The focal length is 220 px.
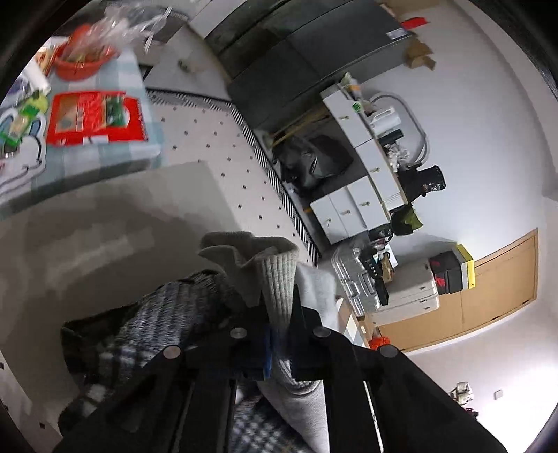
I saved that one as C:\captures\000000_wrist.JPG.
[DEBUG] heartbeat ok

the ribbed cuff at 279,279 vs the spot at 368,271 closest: the ribbed cuff at 279,279
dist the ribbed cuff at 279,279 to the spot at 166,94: 130 cm
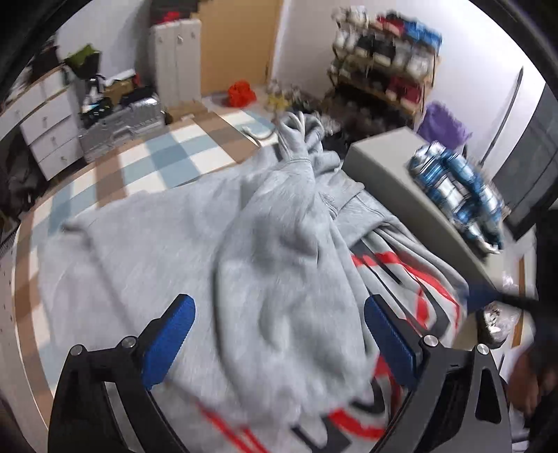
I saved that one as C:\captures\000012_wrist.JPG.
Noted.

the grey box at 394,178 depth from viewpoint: 29 cm
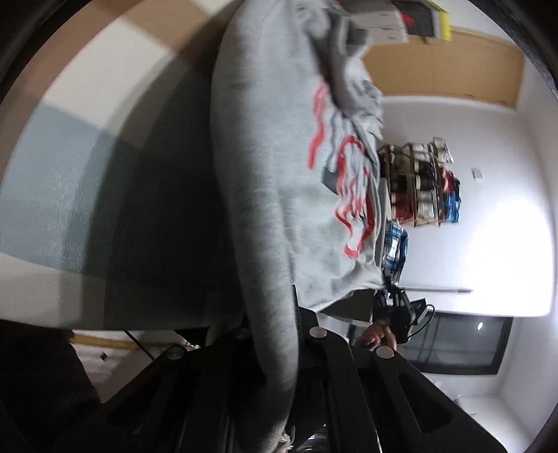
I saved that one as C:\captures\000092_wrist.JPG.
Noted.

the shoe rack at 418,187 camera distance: 119 cm
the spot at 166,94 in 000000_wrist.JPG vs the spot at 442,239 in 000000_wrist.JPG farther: the spot at 442,239 in 000000_wrist.JPG
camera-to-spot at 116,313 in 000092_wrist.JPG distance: 7 cm
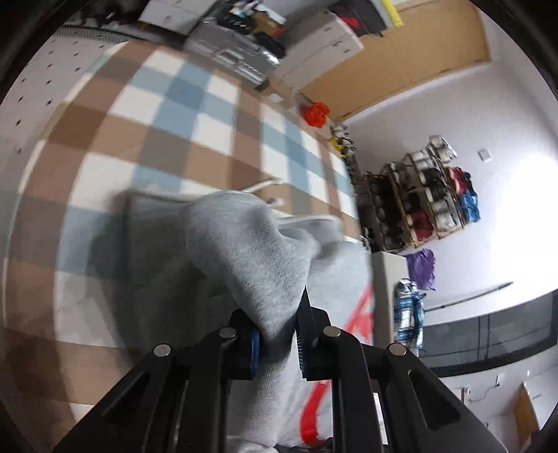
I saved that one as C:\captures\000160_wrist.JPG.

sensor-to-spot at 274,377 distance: 9 cm
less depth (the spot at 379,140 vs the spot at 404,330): the spot at 404,330
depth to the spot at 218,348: 7 cm
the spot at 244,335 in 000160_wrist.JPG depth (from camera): 8 cm
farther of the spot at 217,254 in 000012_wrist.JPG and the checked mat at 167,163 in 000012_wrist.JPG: the checked mat at 167,163 in 000012_wrist.JPG
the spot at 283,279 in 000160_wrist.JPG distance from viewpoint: 10 cm
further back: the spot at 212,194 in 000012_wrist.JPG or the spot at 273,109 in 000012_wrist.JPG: the spot at 273,109 in 000012_wrist.JPG
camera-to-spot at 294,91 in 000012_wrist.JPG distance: 140 cm
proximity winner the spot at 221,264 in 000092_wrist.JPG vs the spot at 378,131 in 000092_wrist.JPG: the spot at 221,264 in 000092_wrist.JPG
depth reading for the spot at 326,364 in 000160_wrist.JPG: 6 cm
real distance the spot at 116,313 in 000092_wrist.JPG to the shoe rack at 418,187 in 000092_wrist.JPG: 157 cm
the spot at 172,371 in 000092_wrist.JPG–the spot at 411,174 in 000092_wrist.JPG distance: 160 cm
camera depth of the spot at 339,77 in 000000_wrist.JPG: 105 cm
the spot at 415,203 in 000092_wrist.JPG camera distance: 121 cm
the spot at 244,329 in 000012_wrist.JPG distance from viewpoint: 18 cm
